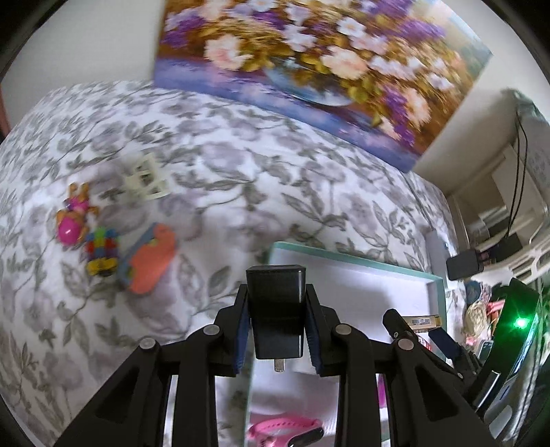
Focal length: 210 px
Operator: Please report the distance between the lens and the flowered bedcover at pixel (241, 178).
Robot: approximately 10.3 inches
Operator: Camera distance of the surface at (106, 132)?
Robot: approximately 9.2 inches
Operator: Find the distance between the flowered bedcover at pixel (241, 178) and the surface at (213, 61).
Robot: approximately 9.9 inches
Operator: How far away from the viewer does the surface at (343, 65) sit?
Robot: approximately 10.0 inches
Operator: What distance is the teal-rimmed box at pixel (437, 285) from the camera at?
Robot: approximately 10.4 inches
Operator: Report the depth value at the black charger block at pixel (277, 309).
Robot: approximately 4.0 inches
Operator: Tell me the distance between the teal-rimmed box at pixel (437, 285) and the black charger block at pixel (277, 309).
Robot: approximately 12.5 inches
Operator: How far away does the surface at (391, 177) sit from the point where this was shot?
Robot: approximately 14.6 inches
